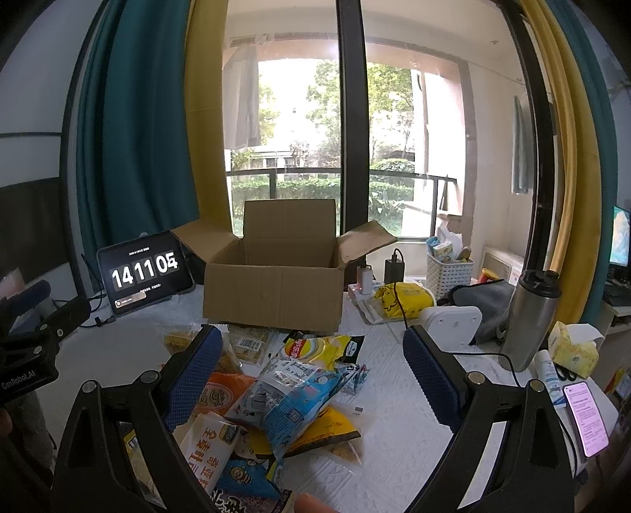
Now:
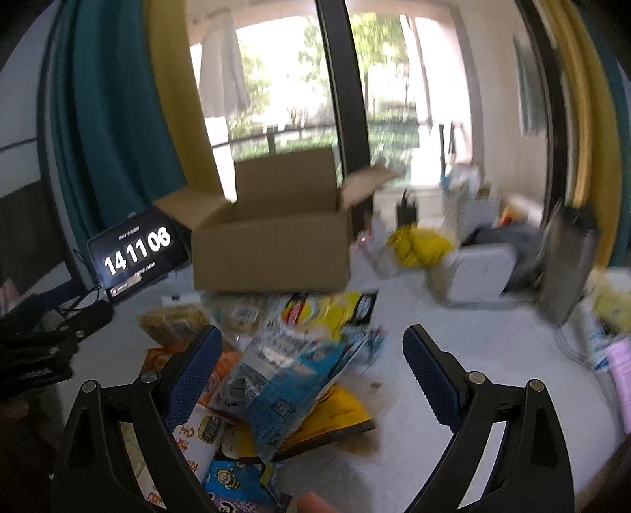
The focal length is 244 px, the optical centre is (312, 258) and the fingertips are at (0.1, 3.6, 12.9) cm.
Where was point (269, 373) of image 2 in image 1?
[286, 390]
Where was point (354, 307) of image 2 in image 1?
[344, 347]
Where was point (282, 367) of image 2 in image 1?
[295, 386]
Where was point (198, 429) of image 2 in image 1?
[219, 432]
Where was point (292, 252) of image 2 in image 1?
[295, 296]
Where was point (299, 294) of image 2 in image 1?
[297, 333]
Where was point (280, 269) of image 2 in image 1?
[283, 309]
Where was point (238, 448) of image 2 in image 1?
[252, 450]
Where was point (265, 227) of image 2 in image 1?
[273, 271]
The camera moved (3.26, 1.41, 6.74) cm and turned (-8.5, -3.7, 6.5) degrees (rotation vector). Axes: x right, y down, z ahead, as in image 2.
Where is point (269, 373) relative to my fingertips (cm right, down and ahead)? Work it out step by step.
Match in image 1: (286, 390)
Lens distortion: too large to triangulate
Depth by eye: about 16.1 cm
Right of the camera: about -3.1 cm
Down from the camera: about 8.4 cm
Offset = (right, down, depth) - fingertips = (-3.1, 8.4, 16.1) - (0.1, 3.6, 12.9) = (-3.2, 4.8, 3.2) cm
Would the fingertips close on that exact spot? no
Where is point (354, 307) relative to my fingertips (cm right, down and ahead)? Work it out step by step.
Match in image 1: (344, 347)
Lens distortion: too large to triangulate
Depth by eye: about 30.9 cm
Right of the camera: about 5.5 cm
Down from the camera: about 6.4 cm
Offset = (right, down, depth) - fingertips = (5.5, 6.4, 30.9) - (0.1, 3.6, 12.9) = (5.4, 2.8, 18.0) cm
Would the fingertips close on that exact spot? no
